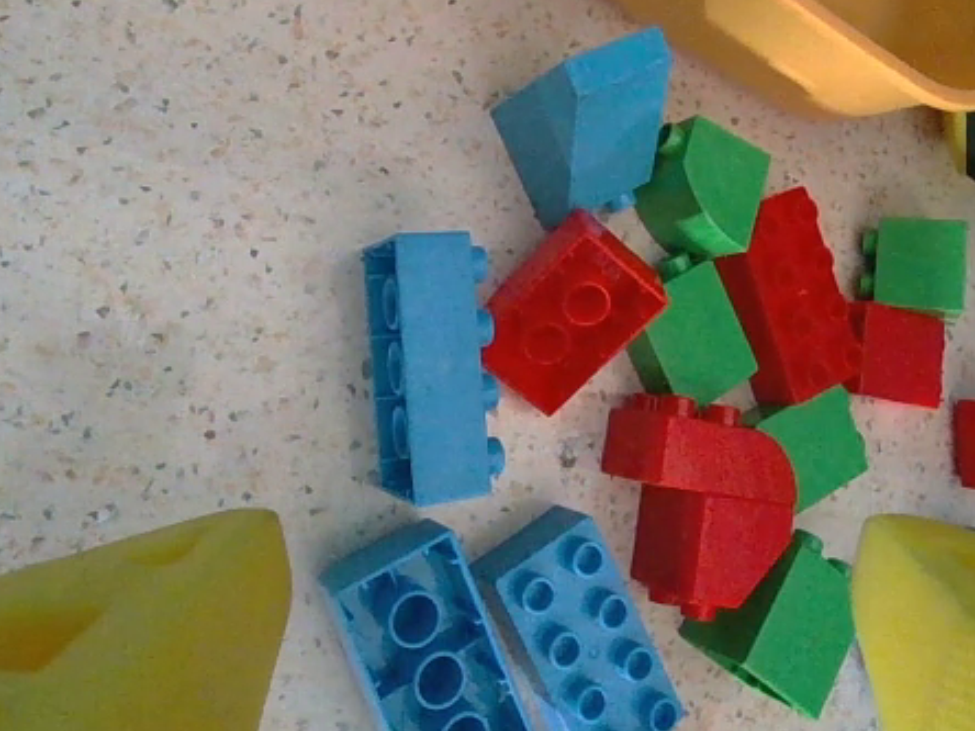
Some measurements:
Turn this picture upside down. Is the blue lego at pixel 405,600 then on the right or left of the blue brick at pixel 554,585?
Right.
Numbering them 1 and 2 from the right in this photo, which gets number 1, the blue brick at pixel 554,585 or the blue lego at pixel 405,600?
The blue brick.
